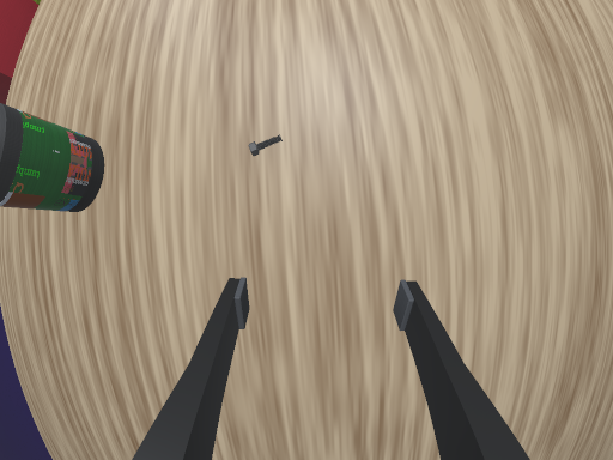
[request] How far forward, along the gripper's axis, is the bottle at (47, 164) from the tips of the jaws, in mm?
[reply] roughly 33 millimetres
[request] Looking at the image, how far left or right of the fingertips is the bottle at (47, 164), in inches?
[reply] 6.6 inches left
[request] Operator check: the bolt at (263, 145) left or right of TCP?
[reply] left
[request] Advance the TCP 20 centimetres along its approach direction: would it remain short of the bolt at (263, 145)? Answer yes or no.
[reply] no
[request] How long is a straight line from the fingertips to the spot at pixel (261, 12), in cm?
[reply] roughly 20.4 centimetres
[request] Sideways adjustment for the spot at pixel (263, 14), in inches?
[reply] 1.6 inches left
